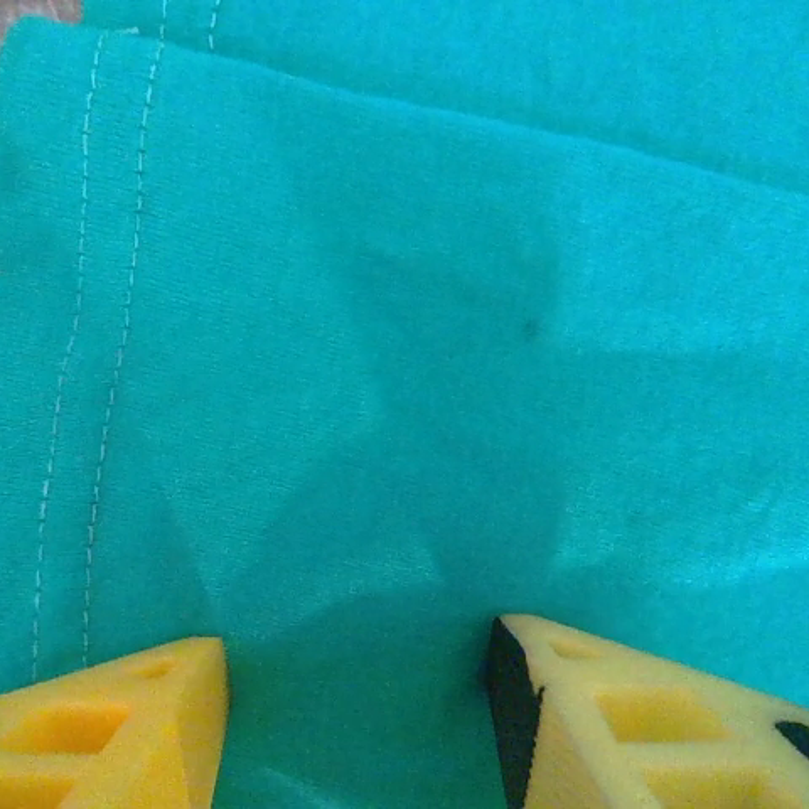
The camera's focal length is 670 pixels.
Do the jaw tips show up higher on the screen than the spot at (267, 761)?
Yes
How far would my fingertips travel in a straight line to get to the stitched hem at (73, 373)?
Roughly 5.5 centimeters
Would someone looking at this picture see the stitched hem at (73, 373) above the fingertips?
Yes
